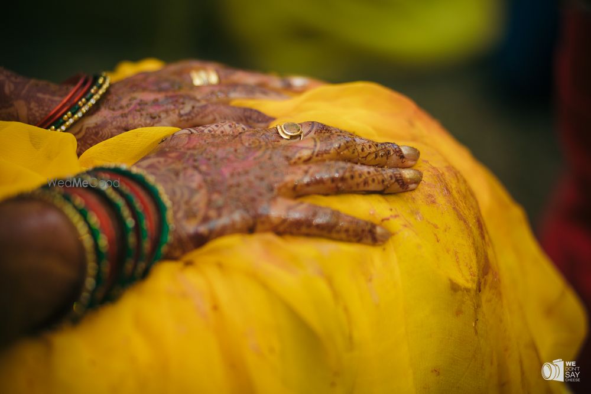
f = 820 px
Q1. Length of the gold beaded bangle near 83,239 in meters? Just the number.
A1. 0.060

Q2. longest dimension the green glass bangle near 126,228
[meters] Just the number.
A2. 0.062

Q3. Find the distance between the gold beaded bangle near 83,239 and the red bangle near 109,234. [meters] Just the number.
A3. 0.014

